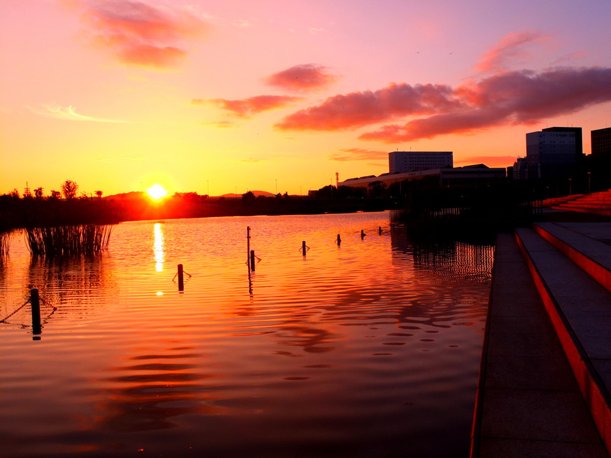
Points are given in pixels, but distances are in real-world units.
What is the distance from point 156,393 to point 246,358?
1.66 m

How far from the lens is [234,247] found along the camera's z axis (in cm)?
3103

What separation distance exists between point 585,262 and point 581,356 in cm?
553

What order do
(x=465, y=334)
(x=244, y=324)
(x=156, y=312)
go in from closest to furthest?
(x=465, y=334) < (x=244, y=324) < (x=156, y=312)

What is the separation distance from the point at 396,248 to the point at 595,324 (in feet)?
64.9

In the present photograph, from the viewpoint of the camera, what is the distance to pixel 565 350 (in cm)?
595

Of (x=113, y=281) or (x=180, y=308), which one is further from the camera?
(x=113, y=281)

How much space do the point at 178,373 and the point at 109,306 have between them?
628cm

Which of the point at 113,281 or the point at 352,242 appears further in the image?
the point at 352,242

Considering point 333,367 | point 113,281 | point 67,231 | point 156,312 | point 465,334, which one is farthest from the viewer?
point 67,231

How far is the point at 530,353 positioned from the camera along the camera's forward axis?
20.2 feet

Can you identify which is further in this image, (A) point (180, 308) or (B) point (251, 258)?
(B) point (251, 258)

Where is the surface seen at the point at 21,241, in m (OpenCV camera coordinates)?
(-21.64, 0.93, 39.34)

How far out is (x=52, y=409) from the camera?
19.9 feet

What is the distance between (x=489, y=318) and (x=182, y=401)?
475 cm

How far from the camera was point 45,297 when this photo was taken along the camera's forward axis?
14.6m

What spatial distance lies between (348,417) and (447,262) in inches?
554

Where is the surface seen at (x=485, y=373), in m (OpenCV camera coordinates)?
(1.97, 1.57, 5.64)

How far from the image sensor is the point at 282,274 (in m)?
18.0

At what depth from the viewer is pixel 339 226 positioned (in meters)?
56.2

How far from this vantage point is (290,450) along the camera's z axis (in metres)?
4.85

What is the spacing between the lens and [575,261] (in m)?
10.8

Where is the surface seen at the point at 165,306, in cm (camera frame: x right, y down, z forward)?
(-335, 187, 1238)
